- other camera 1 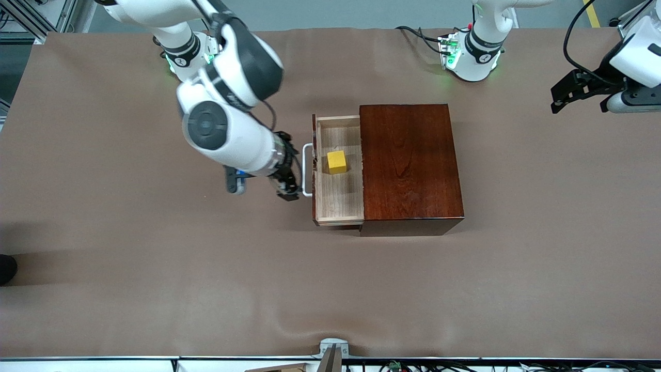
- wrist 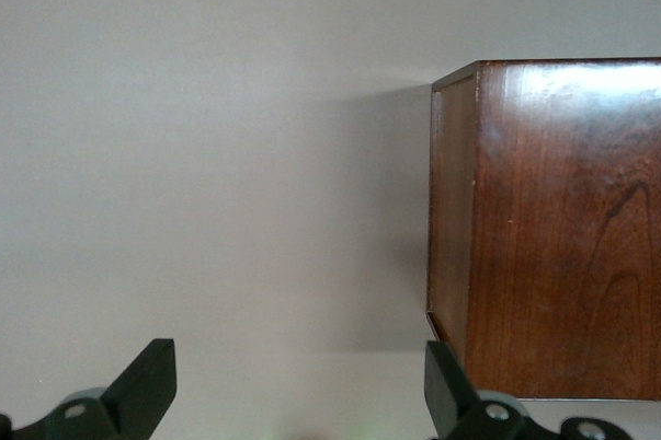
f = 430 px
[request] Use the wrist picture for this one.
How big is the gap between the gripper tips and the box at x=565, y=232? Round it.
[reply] 14 in
